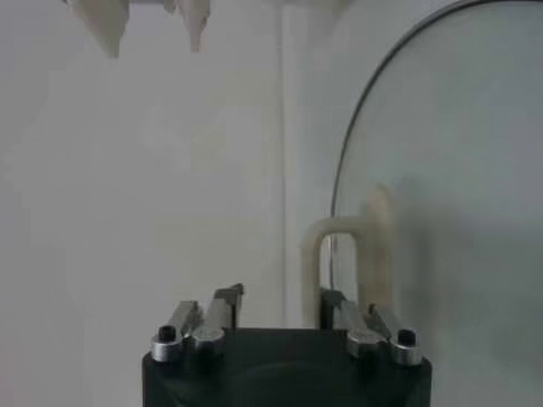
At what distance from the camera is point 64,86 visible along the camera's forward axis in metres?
0.533

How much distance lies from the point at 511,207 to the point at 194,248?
18.48 inches

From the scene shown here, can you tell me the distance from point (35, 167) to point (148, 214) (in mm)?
181

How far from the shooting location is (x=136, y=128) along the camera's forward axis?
547 mm

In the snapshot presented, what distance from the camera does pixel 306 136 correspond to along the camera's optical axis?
17.04 inches

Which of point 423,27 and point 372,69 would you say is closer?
point 423,27

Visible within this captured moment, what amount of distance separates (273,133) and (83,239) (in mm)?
335

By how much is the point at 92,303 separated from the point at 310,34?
49.1 centimetres

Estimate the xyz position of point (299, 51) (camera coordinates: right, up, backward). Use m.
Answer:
(0.034, 0.186, -0.447)

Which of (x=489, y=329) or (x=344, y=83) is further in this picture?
(x=344, y=83)

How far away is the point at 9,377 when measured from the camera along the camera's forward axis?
21.54 inches

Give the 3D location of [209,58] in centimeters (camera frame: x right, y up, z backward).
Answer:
(-9.5, 22.1, -55.2)

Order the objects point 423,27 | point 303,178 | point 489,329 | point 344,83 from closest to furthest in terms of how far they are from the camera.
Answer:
point 489,329, point 423,27, point 344,83, point 303,178

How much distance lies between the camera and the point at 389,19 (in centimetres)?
23.8

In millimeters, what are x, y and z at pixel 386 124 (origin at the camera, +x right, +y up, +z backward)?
(79, 54, -252)

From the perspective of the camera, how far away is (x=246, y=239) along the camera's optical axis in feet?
1.873

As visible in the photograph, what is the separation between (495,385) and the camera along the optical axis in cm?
17.0

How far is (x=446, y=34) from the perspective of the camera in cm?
18.9

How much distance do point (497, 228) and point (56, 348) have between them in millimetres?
620

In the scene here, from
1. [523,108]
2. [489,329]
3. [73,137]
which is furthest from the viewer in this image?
[73,137]

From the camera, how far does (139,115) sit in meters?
0.547

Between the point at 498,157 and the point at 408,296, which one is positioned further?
the point at 408,296

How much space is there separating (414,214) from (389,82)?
3.49 inches
